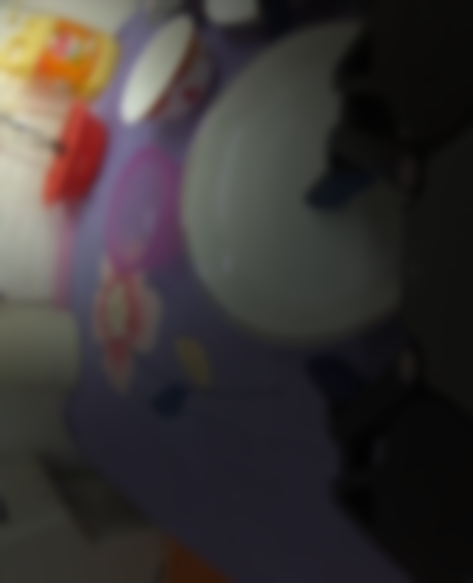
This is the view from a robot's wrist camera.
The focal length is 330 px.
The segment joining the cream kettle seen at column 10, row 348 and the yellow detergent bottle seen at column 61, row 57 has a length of 507 mm.
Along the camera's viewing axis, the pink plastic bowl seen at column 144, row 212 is 282 mm out.
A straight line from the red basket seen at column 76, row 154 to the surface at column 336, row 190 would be 407 mm long.
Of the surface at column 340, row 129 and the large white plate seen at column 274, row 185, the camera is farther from the large white plate seen at column 274, row 185.
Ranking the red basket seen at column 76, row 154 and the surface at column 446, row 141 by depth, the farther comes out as the red basket seen at column 76, row 154.
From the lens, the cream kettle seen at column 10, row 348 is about 361 mm away.
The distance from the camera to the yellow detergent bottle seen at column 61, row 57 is 422 mm.
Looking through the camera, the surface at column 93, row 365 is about 382 mm away.
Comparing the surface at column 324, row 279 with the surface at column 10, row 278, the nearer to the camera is the surface at column 324, row 279.
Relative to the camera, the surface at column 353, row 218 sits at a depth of 142 mm.
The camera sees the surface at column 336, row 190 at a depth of 118 mm.
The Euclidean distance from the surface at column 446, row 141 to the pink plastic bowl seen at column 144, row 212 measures 268 mm.
